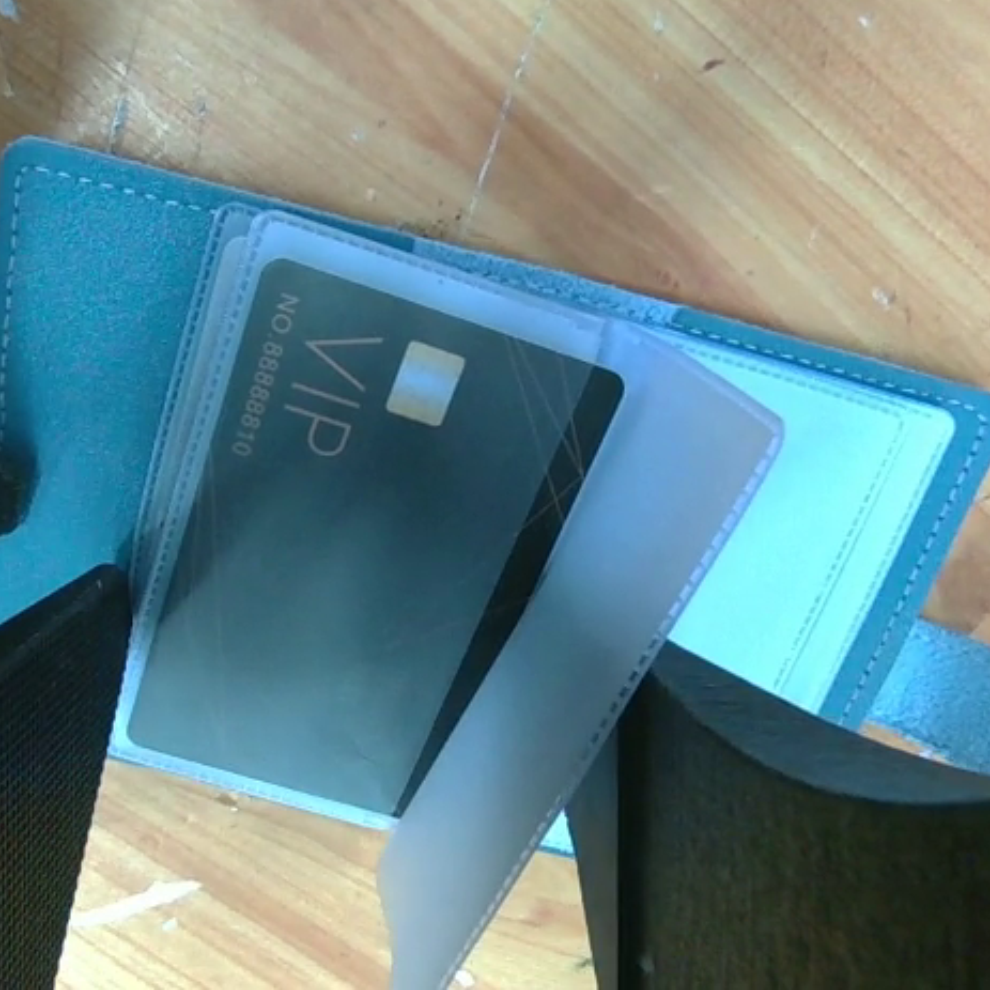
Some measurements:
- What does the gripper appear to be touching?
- The card holder's translucent sleeves
- The frosted sleeve page at column 597, row 691 sideways from the fingers: how far? I need it in cm.
- Right by 3.3 centimeters.
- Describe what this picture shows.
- A teal card holder lies open on a scuffed wooden surface, with a dark VIP card in a clear sleeve, another translucent sleeve partly lifted, and black gripper fingers reaching in from below.
- Is my end effector aligned on the dark grey card marked VIP at column 373, row 531 inside 3 centimeters?
- Yes.
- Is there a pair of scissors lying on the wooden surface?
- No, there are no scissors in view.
